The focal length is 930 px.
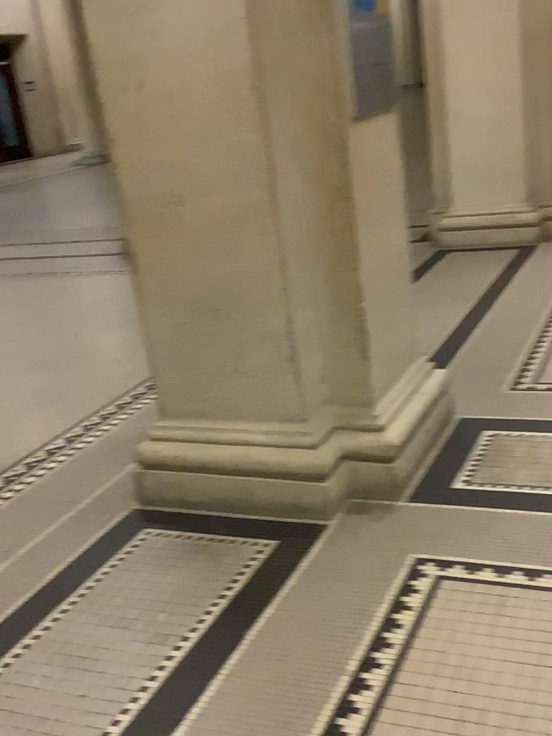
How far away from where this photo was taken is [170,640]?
237 centimetres

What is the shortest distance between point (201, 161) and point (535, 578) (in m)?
1.51

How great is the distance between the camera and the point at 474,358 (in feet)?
13.6

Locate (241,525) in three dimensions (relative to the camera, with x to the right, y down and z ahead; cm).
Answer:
(-11, 50, 292)

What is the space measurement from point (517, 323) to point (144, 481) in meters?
2.25

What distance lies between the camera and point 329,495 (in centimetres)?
291

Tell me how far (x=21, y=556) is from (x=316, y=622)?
105 cm

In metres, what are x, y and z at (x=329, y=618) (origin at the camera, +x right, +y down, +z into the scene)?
(0.14, 0.64, 2.37)

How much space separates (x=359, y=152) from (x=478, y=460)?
43.5 inches

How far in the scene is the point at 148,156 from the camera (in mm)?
2816

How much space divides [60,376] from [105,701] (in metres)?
2.74

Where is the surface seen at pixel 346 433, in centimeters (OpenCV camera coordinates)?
(23, 21, 297)

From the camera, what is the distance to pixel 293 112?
274 centimetres

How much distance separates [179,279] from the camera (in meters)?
2.92

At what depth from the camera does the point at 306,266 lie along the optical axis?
2889 millimetres

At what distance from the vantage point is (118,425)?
3.95 meters

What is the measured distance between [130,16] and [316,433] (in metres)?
1.35

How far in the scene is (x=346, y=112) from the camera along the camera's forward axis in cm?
284
